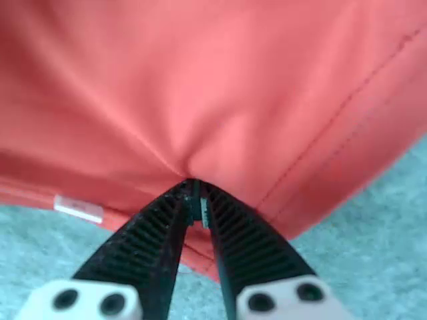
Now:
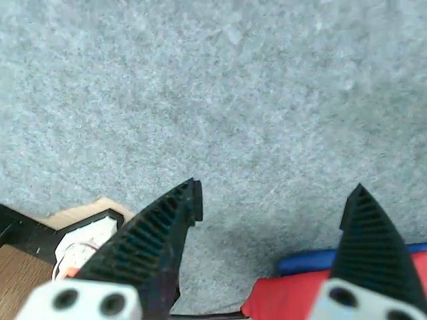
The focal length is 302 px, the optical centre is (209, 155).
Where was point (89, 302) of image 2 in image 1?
on the gripper
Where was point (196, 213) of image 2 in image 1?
on the gripper
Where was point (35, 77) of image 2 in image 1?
out of view
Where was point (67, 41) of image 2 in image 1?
out of view
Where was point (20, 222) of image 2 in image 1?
out of view
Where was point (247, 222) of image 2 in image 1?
out of view
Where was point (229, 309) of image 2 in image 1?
out of view
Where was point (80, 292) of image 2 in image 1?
on the gripper
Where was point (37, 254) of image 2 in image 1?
out of view
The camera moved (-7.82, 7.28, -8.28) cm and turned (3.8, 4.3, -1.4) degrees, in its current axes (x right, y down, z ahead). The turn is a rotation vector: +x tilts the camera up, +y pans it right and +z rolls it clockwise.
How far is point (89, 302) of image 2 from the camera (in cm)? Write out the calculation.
Match in image 1: it moves with the camera, so can't triangulate
Depth ≈ 7.2 cm
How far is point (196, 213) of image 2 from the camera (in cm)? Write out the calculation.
Match in image 1: it moves with the camera, so can't triangulate
Depth ≈ 12.8 cm
